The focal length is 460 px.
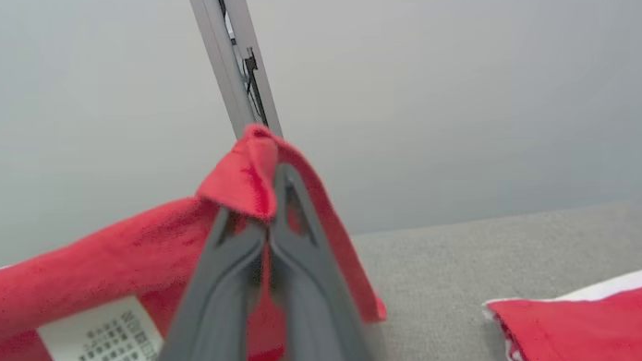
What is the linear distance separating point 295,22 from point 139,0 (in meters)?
0.218

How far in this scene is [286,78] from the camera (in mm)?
667

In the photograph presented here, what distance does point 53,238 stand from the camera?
827mm

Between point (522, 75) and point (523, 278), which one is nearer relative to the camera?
point (523, 278)

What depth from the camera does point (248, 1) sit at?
60.4cm

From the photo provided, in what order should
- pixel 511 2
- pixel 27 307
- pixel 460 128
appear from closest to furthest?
pixel 27 307
pixel 511 2
pixel 460 128

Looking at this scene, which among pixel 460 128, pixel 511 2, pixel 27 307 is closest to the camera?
pixel 27 307

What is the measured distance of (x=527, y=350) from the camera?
0.770ft

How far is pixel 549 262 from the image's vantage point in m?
0.352

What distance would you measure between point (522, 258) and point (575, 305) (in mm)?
101

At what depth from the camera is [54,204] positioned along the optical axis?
0.785 metres

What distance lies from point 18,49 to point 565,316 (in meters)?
0.748

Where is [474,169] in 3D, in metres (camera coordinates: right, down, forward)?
(0.236, -0.019, 0.735)

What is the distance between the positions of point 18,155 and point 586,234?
81.5 centimetres

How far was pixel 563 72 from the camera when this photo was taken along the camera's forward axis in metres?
0.646

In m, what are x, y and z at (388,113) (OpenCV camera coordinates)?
(0.100, -0.103, 0.691)

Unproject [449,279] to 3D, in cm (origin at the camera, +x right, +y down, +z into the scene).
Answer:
(9.4, 7.2, 35.2)

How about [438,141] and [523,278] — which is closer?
[523,278]

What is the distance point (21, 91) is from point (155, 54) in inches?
9.49

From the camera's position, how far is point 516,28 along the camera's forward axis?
2.022 ft

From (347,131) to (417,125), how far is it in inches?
4.13

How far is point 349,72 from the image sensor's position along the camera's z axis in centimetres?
65.7

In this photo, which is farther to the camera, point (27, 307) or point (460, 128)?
point (460, 128)
